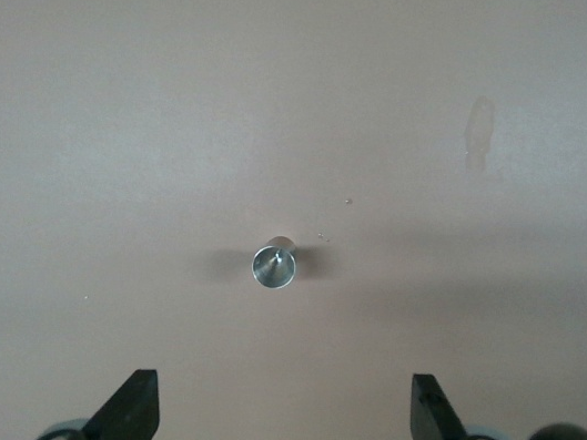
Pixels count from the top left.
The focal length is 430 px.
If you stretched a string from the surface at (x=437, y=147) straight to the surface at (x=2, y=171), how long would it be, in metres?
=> Roughly 0.594 m in a straight line.
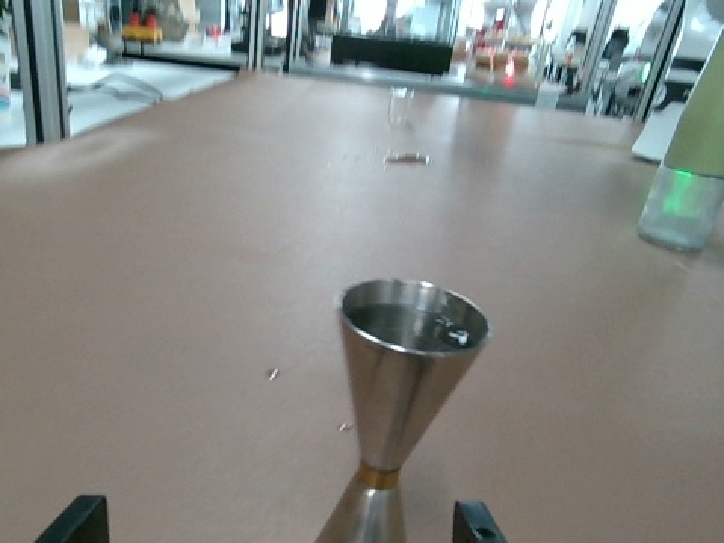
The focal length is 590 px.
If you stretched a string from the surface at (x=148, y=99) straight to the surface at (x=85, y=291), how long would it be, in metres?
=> Roughly 0.910 m in a straight line.
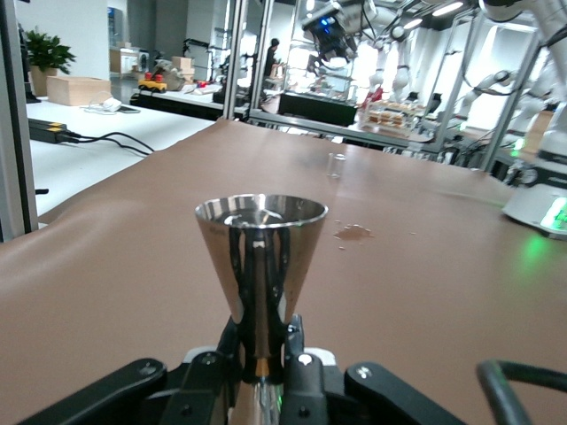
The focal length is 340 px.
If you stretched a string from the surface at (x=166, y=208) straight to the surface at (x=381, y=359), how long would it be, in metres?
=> Roughly 0.423 m in a straight line.
